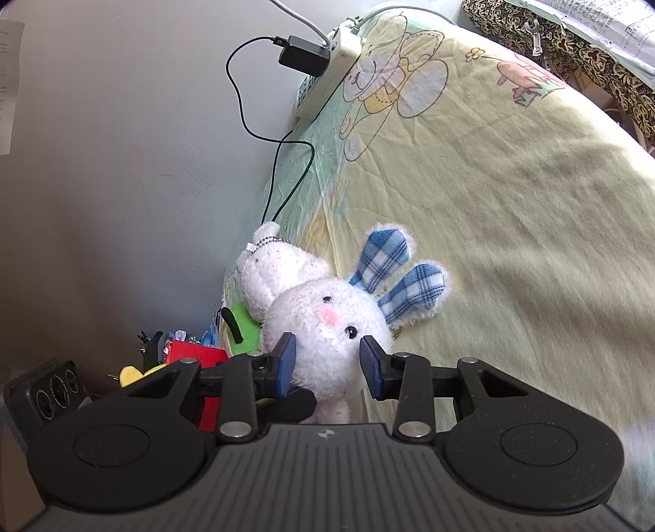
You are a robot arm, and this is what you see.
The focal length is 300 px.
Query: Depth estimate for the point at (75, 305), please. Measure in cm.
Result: 92.3
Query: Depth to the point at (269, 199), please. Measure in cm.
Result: 57.7
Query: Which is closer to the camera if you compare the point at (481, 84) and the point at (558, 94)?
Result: point at (558, 94)
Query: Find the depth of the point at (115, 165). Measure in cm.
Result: 54.1
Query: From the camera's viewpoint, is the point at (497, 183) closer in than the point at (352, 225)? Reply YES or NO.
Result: YES.
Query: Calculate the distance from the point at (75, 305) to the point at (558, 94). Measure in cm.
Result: 144.1
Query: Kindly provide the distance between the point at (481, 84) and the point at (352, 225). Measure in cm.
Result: 16.4
